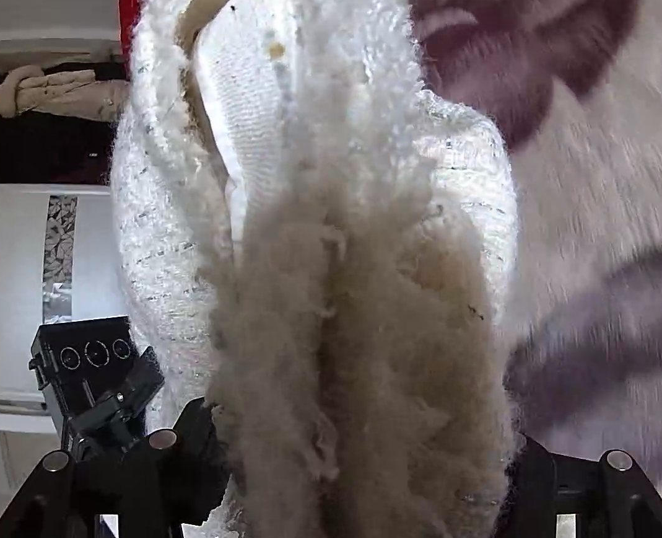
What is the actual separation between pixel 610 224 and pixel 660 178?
3.6cm

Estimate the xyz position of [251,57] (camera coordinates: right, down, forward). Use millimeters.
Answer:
(-24, -63, 100)

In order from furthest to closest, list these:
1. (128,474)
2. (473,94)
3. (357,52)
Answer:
(473,94), (357,52), (128,474)

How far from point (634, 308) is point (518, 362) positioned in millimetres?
77

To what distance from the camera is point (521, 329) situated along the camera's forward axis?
194 mm

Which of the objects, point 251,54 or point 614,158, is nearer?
point 251,54

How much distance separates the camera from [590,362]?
15.4cm

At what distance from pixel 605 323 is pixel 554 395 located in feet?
0.161

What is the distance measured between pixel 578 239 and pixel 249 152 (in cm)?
16.0

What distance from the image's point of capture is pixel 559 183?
17.3 cm

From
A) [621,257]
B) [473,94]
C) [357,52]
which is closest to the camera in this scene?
[357,52]

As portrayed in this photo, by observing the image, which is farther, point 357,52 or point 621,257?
point 621,257

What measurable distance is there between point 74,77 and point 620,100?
93.12 inches

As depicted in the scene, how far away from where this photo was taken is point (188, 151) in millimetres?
104

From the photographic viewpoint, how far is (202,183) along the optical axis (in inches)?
4.09

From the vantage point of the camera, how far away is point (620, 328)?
0.460 ft

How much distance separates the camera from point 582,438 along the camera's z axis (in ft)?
0.495

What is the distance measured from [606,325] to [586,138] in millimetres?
95

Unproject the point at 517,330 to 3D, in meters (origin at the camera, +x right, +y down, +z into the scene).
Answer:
(0.105, 0.035, 0.196)

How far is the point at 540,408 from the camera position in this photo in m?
0.177

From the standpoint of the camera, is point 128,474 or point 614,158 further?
point 614,158

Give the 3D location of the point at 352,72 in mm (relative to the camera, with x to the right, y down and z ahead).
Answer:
(6, -55, 96)

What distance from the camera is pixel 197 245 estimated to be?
4.09 inches
